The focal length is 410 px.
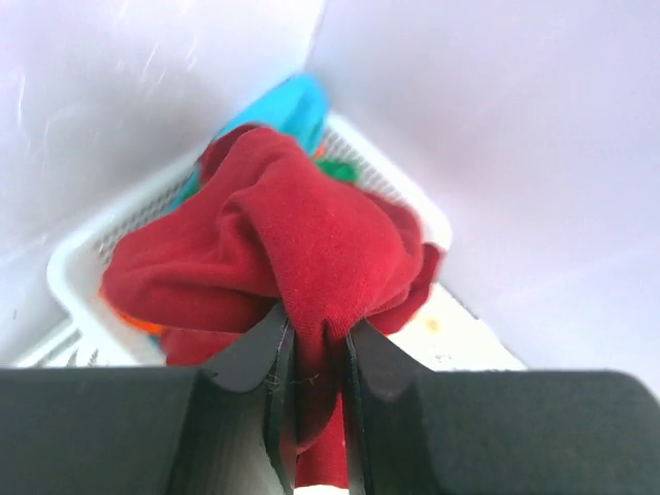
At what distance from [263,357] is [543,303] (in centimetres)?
47.6

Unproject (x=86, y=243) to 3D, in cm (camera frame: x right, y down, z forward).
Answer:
(-22.0, -0.7, 37.4)

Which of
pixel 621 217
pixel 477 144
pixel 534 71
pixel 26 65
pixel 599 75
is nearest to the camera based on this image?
pixel 26 65

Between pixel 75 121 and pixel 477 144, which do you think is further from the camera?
pixel 477 144

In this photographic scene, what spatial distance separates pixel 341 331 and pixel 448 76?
0.342m

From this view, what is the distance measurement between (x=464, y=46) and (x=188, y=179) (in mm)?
301

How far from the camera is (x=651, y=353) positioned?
417 millimetres

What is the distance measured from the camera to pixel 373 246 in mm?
132

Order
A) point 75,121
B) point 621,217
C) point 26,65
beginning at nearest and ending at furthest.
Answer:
point 26,65, point 75,121, point 621,217

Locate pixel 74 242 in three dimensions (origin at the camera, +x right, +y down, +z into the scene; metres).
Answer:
(-0.225, -0.008, 0.365)

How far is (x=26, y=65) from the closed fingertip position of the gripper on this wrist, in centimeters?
21.1

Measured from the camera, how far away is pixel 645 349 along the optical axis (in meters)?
0.419

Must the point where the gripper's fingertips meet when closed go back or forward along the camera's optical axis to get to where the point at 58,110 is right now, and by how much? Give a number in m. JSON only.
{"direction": "forward", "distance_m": 0.105}

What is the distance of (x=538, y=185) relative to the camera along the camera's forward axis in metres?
0.383

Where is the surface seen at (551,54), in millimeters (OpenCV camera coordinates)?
(176, -151, 307)

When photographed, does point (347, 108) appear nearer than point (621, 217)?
No

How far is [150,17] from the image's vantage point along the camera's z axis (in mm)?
259

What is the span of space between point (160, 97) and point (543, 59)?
1.000ft

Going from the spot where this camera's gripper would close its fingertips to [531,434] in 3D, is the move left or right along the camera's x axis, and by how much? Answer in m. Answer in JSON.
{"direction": "right", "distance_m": 0.017}

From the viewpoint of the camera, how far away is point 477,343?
1.845ft

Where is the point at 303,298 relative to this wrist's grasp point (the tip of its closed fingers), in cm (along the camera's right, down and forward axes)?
(-0.4, -0.5, -3.9)

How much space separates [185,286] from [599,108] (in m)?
0.334

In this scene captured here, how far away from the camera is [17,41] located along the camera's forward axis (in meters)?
0.205

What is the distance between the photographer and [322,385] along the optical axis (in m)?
0.111

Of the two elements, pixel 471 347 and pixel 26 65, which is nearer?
pixel 26 65

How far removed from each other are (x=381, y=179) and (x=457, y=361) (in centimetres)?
26.4

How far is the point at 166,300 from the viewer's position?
14.5cm
